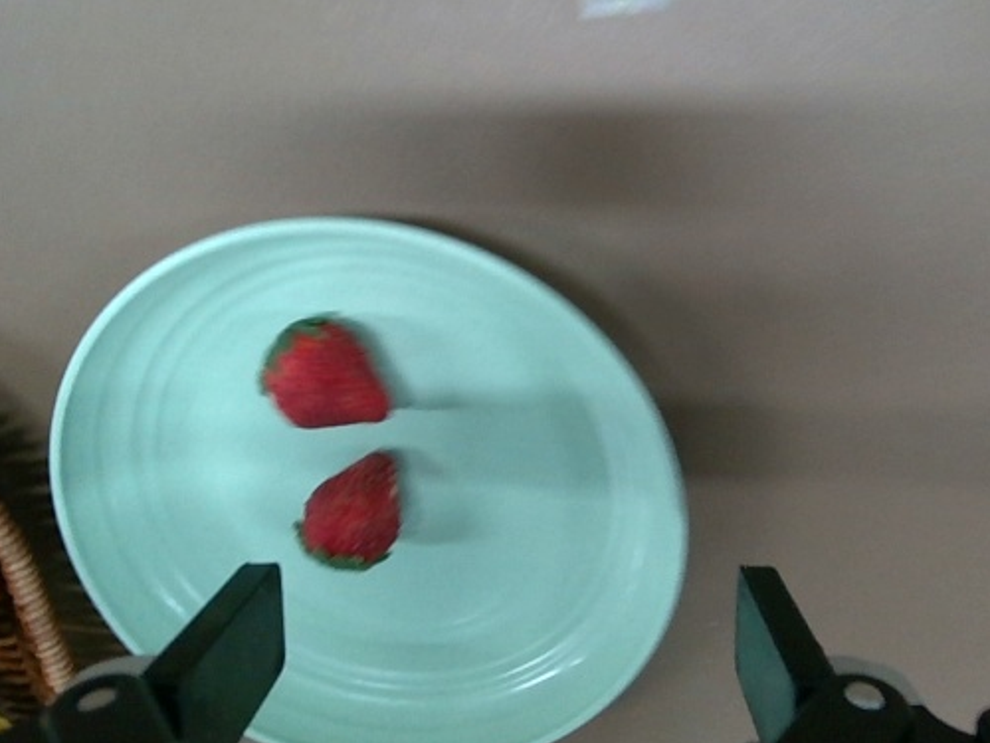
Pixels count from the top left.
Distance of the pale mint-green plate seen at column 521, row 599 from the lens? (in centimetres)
25.7 centimetres

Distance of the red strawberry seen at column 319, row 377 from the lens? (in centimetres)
22.3 centimetres

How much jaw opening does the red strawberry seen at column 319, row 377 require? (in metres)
0.030 metres

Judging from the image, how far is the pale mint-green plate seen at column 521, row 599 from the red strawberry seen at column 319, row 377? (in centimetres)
10.2 centimetres

